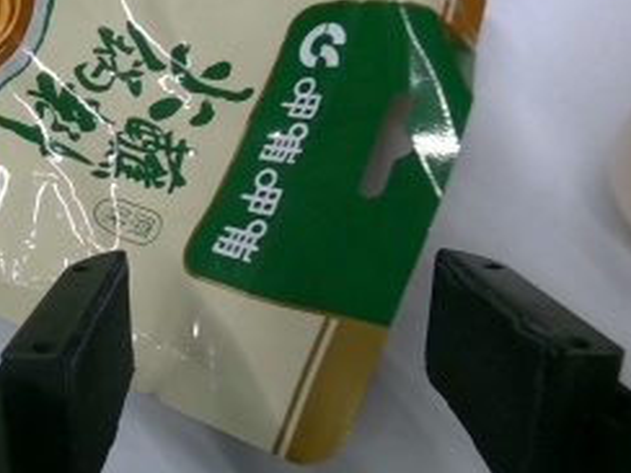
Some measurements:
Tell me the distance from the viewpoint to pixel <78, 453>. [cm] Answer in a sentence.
Pixel <78, 453> sits 6.3 cm from the camera.

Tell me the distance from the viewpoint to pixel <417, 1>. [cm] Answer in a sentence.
Pixel <417, 1> sits 13.0 cm from the camera.

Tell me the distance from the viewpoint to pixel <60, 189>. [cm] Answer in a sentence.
Pixel <60, 189> sits 12.8 cm from the camera.

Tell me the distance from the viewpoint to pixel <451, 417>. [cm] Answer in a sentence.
Pixel <451, 417> sits 12.2 cm from the camera.

